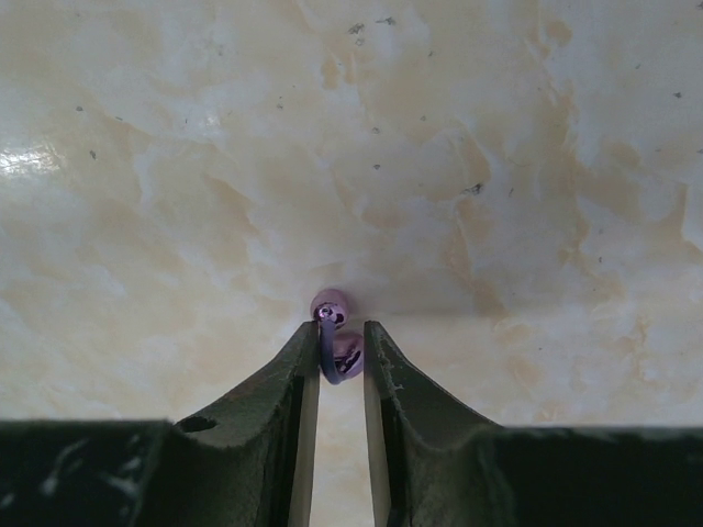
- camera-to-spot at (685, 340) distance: 15.9 cm.
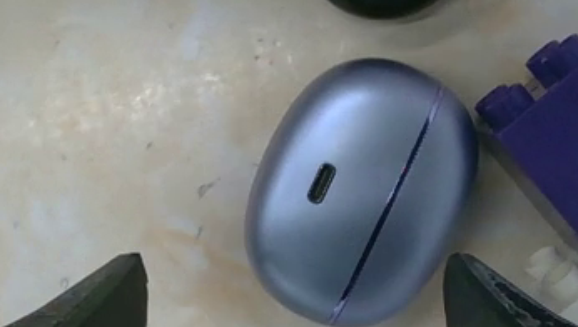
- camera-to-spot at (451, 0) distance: 17.9 cm.
